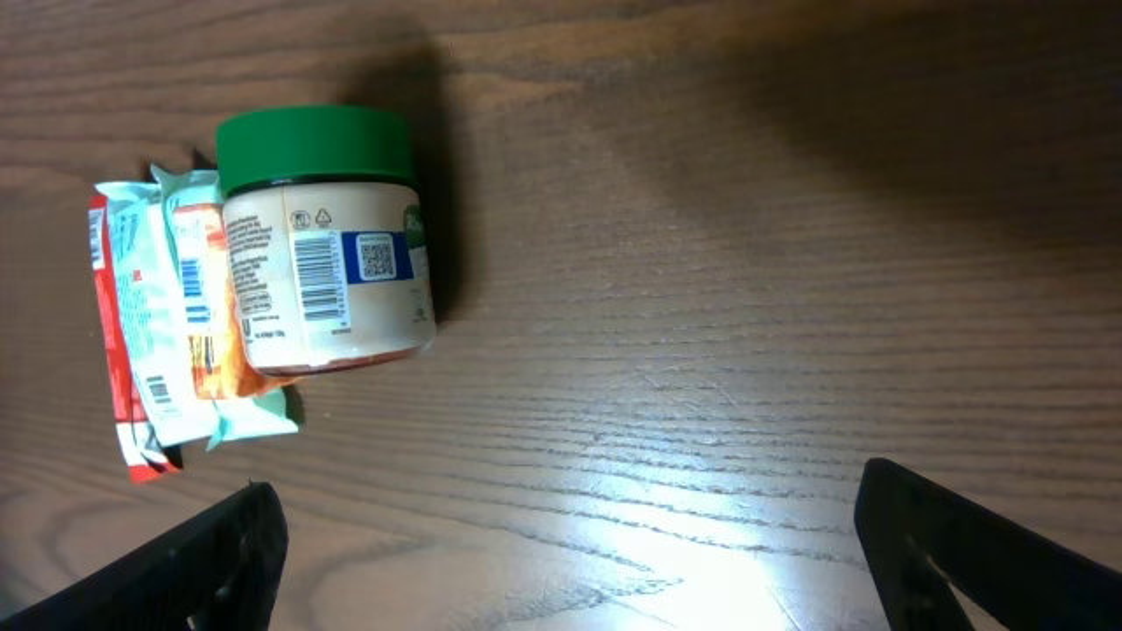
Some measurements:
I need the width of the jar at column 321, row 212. Roughly 6.3 centimetres.
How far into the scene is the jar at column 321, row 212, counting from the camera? Estimated at 18.0 centimetres.
